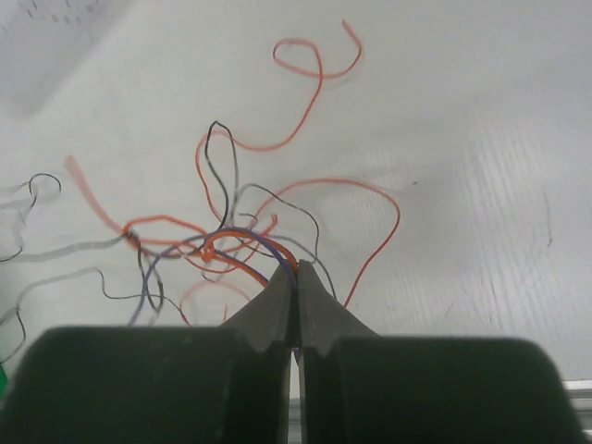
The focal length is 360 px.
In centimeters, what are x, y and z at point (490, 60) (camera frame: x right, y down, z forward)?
(14.3, -12.3, 26.4)

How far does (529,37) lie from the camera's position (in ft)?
0.831

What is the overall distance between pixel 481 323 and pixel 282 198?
0.204 m

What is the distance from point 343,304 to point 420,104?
187 mm

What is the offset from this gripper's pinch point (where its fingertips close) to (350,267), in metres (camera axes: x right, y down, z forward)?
(0.050, 0.020, 0.181)

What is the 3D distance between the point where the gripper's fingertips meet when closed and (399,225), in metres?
0.183

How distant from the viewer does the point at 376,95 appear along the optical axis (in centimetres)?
29.8

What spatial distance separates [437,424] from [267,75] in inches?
13.40

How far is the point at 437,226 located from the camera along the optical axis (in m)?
0.297

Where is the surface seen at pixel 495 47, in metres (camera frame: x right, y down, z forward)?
(0.145, -0.131, 0.262)

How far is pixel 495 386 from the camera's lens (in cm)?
3.0

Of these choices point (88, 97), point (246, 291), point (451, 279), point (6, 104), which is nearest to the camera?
point (451, 279)

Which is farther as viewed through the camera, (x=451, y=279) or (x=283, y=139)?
(x=283, y=139)

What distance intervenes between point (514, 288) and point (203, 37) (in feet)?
1.171

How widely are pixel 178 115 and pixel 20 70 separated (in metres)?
0.245

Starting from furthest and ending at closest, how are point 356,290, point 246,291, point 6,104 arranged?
point 6,104 > point 246,291 > point 356,290

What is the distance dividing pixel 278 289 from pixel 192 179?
29.8 centimetres

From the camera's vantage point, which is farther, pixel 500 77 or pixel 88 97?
pixel 88 97

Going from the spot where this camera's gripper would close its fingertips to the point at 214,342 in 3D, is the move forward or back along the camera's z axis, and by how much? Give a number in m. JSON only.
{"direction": "back", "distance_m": 0.117}

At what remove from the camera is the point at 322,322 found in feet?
0.268

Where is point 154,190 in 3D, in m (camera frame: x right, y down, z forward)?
(-0.158, -0.041, 0.400)

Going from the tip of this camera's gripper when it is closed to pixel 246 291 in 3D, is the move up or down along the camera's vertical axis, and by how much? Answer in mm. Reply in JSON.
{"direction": "down", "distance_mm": 50}

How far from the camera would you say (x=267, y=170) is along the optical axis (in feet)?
1.132

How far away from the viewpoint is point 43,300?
1.671 feet

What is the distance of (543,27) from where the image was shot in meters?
0.249

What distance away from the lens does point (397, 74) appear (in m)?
0.289

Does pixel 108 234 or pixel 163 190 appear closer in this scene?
pixel 163 190
